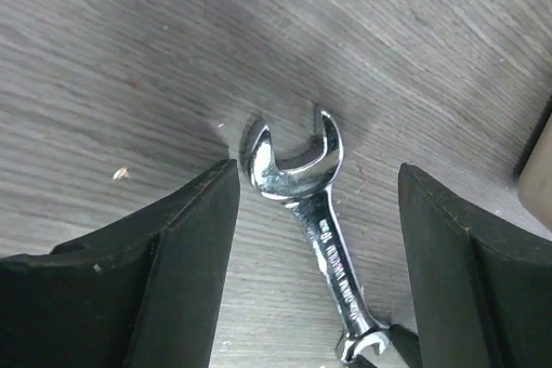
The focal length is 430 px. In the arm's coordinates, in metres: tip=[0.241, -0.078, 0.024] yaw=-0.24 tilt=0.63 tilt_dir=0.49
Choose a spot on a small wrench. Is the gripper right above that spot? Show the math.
Small wrench: at (302, 187)
Where the gripper would land: (299, 151)
Gap right in the picture ≈ -0.001 m
Gap up in the picture ≈ -0.015 m
Picture right, in the arm's axes = (cos(yaw), sin(yaw)) = (cos(-0.24), sin(-0.24)) = (0.971, -0.238)
Picture up, in the arm's axes = (-sin(yaw), cos(yaw)) = (0.238, 0.971)
Move = gap right × picture right + gap up × picture up = -0.001 × (0.971, -0.238) + (-0.015) × (0.238, 0.971) = (-0.005, -0.014) m
Goal = tip + move = (0.241, -0.078) + (-0.005, -0.014) = (0.236, -0.092) m
Distance to move = √((-0.005)² + (-0.014)²) = 0.015 m
Lined up (within 0.02 m)? 0.015 < 0.02, so yes
